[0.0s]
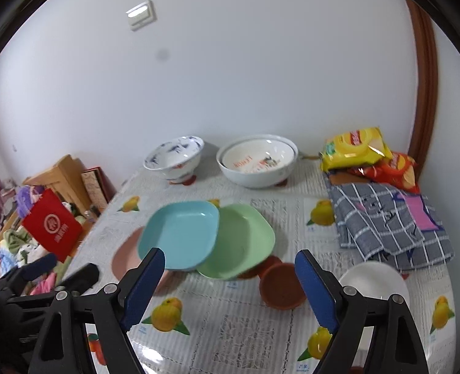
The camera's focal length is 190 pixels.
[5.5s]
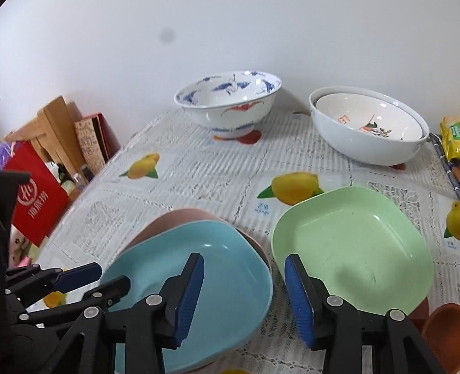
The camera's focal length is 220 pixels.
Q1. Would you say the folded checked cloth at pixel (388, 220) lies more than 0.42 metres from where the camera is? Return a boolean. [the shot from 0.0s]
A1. False

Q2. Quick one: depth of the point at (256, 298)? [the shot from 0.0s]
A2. 0.242 metres.

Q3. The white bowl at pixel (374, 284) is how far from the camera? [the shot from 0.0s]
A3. I'd estimate 0.180 metres.

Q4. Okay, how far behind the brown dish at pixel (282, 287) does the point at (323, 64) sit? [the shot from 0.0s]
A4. That's about 0.137 metres.

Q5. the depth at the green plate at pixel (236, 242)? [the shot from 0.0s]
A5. 0.330 metres, roughly.

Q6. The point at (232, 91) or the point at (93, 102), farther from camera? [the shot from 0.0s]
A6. The point at (93, 102) lies farther out.

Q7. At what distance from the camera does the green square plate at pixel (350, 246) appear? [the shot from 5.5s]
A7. 0.187 metres, roughly.

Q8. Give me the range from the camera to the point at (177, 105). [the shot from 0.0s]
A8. Roughly 0.522 metres.

